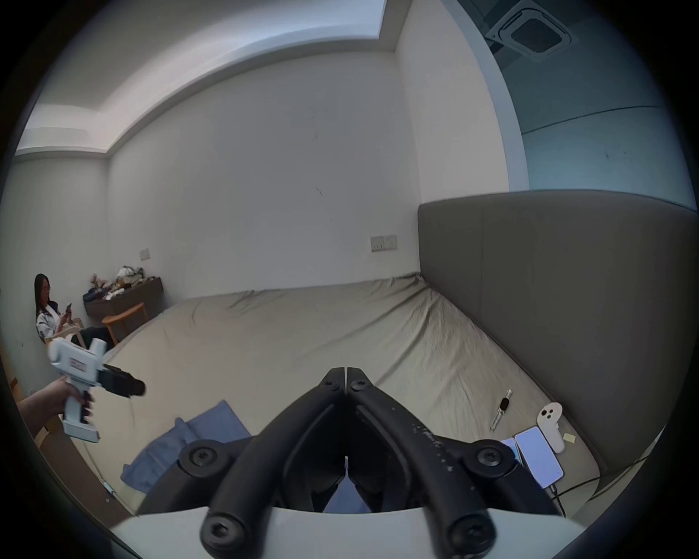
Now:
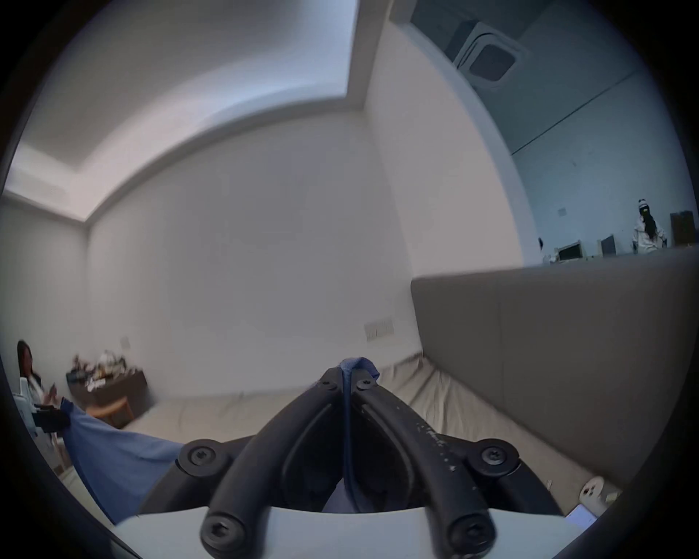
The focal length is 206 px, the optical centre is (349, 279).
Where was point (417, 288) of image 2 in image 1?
[422, 212]
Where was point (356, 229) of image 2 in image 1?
[375, 152]
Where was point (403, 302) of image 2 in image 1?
[409, 223]
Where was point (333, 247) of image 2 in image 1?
[352, 165]
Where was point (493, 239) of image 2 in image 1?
[487, 169]
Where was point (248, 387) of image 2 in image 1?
[259, 286]
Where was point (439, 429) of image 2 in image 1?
[420, 326]
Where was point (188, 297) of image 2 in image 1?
[212, 204]
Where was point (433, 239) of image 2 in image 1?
[442, 168]
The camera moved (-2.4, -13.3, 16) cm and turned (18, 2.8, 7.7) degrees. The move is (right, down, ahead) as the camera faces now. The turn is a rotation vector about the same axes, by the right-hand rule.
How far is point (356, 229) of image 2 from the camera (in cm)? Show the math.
Same point in image 1: (375, 152)
Lens distortion: too large to triangulate
Depth by eye ≈ 123.9 cm
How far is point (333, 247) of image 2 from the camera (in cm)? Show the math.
Same point in image 1: (352, 165)
Lens distortion: too large to triangulate
Depth by eye ≈ 122.3 cm
